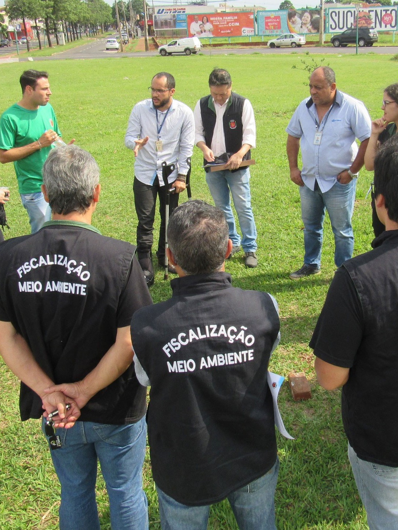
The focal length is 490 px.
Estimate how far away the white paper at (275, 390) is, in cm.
194.2
